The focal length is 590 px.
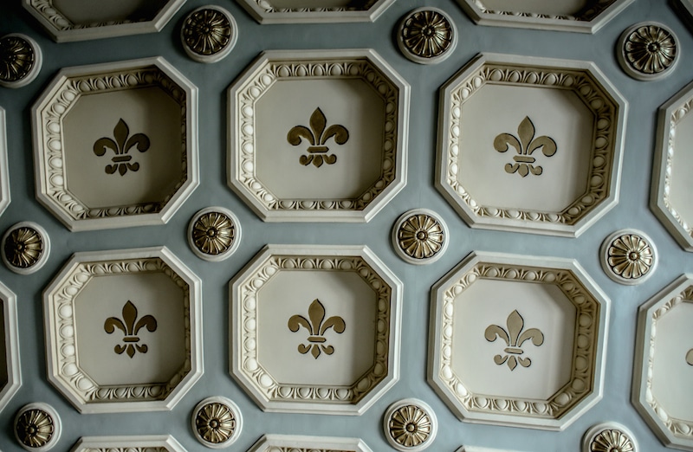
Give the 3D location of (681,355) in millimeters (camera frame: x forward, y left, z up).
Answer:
(4629, -2621, -1014)

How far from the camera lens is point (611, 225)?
14.7ft

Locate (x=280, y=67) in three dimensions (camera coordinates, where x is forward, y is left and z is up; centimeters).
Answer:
(441, 49, 119)

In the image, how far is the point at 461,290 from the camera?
464cm

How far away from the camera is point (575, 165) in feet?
14.8

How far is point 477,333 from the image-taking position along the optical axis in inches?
186

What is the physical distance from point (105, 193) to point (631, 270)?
4131mm

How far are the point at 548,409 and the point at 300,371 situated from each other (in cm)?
200

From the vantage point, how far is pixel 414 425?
4652mm

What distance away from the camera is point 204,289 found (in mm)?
4719

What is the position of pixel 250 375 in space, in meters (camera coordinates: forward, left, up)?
(4.76, 0.77, -1.20)

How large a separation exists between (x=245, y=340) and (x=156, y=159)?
1.61m

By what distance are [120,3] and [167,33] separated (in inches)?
18.3

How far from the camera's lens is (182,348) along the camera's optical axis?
15.9 feet

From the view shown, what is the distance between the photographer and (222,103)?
14.7 ft

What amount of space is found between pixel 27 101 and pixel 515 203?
3.85 meters

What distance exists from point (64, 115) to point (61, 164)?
0.39 m

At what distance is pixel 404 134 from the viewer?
437 centimetres
